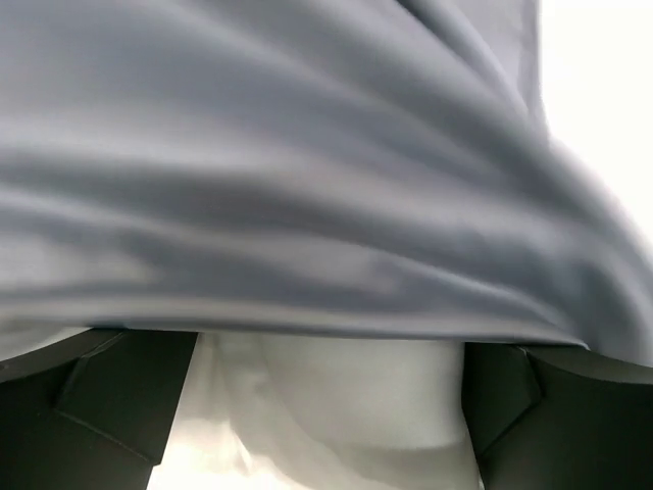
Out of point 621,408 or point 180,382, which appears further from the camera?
point 180,382

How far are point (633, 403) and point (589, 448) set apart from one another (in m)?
0.016

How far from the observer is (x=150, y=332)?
10.9cm

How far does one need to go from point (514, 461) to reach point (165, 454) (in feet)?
0.310

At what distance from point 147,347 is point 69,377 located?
31mm

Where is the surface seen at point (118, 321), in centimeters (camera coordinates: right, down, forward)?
(-5.4, 1.8, 10.1)

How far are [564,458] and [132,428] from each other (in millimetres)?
97

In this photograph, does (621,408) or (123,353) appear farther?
(123,353)

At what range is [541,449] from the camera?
74 mm

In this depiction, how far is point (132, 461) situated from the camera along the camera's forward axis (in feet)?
0.329

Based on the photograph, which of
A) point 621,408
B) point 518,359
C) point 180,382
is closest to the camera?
point 621,408

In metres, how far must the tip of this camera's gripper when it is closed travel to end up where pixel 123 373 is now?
0.070

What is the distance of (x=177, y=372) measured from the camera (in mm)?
128

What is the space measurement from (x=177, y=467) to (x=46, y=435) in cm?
5.4

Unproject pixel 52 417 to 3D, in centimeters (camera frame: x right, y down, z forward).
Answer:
(-5.0, 3.0, 7.2)

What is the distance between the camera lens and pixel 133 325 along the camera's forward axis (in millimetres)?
101

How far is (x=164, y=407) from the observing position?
0.382 ft

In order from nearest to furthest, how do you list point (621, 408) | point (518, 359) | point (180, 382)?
point (621, 408), point (518, 359), point (180, 382)

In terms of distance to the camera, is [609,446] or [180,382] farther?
[180,382]

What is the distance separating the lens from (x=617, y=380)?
5.7 centimetres

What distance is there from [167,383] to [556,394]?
0.345 feet

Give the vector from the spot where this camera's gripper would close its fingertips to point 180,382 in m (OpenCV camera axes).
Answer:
(-0.042, 0.026, -0.022)

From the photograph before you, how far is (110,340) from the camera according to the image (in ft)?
0.303

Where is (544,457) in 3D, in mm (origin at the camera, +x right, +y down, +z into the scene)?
(40, 39, 74)

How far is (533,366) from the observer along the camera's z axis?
7.7 cm

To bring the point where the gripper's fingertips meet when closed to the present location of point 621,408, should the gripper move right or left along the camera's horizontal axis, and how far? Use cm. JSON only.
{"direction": "right", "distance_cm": 4.5}
